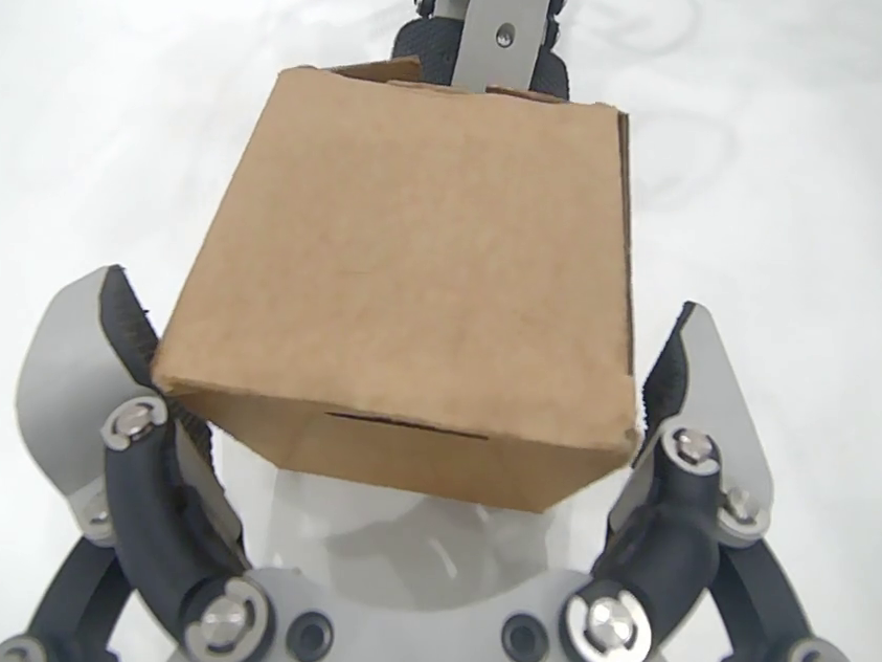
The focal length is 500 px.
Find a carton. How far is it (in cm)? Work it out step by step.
Location: (404, 301)
Opposite edges: (205, 238), (630, 316)
Size in pixels = √((630 - 205)² + (316 - 238)²) = 432 px
Actual size ≈ 8.0 cm
Depth = focal length · actual size / size in pixels = 500 · 8.0 / 432 = 9.3 cm
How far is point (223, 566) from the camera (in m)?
0.070
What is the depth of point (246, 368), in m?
0.081
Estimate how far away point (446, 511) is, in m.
0.146
